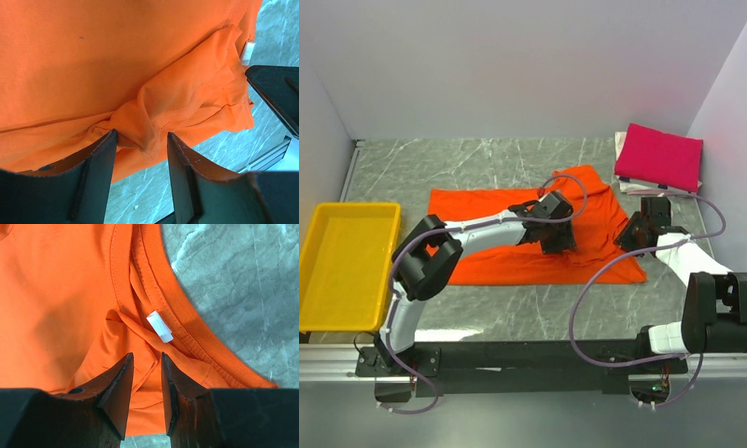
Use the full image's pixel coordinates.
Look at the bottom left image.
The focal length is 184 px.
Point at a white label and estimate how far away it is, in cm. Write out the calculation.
Pixel: (159, 327)
Edges: (150, 313), (170, 340)
Size in pixels = √((170 - 150)² + (340 - 313)²) = 34 px
True size ≈ 2.8 cm
Distance from the camera = focal length × true size / size in pixels = 184 × 2.8 / 34 = 15.2 cm
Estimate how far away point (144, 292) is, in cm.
15.5
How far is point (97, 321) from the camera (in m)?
0.196
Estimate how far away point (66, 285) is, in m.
0.196
